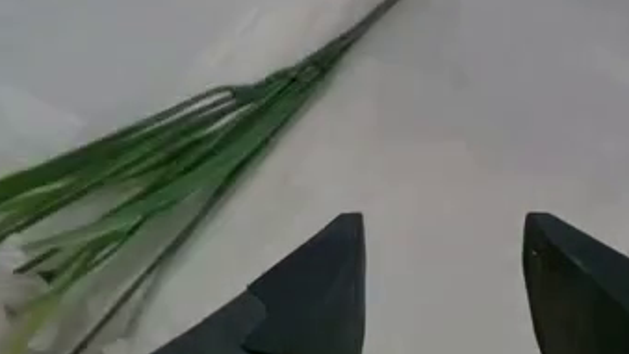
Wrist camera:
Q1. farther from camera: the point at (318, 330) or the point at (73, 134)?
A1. the point at (73, 134)

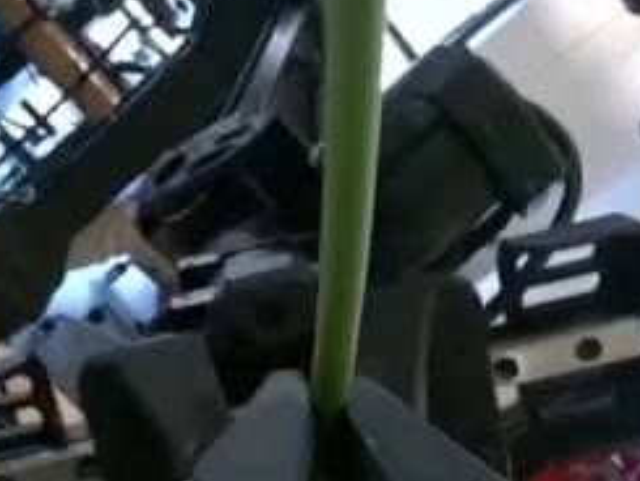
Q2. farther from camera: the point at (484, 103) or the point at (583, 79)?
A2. the point at (583, 79)

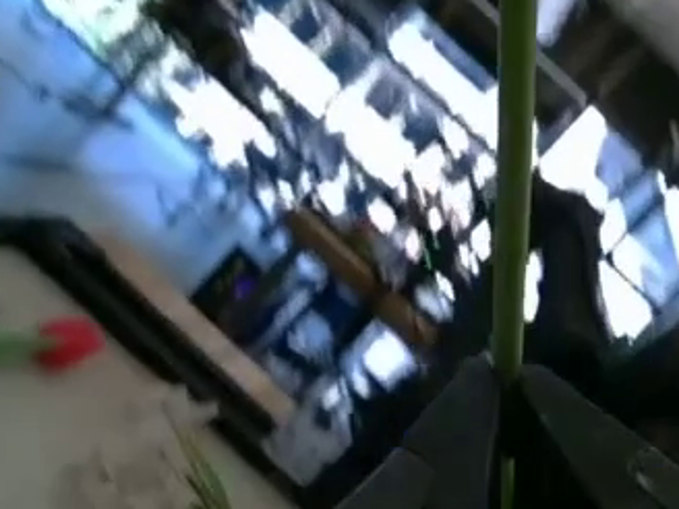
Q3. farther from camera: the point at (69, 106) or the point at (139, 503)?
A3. the point at (69, 106)

